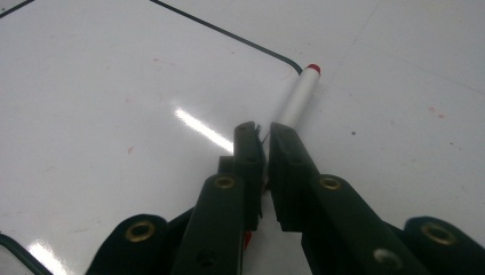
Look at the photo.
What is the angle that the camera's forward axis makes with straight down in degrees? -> 30 degrees
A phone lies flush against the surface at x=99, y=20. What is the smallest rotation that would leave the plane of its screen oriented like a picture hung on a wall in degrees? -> 90 degrees
